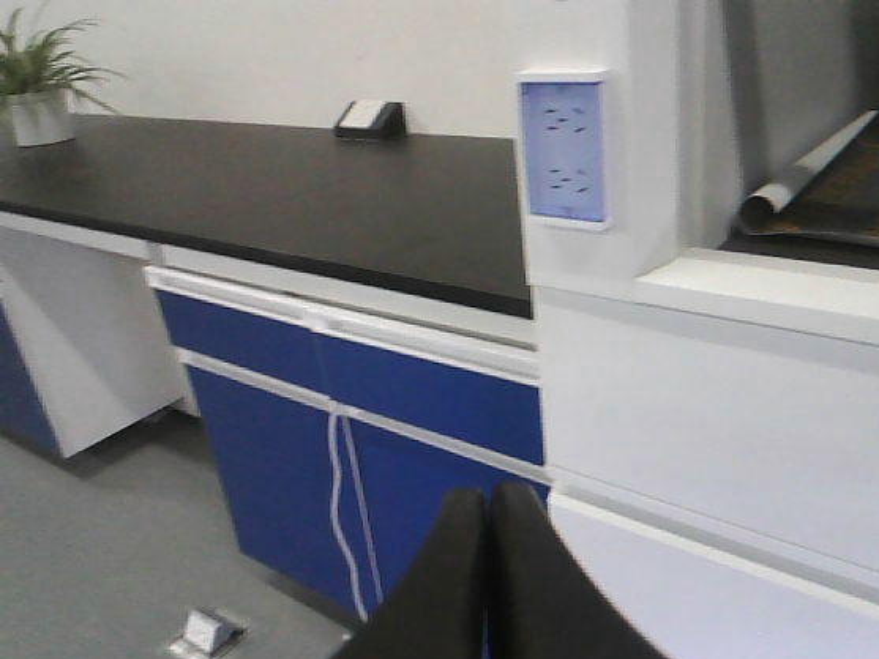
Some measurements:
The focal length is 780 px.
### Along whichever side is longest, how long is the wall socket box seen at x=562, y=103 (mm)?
113 mm.

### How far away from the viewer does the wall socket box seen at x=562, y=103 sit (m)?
0.558 m.

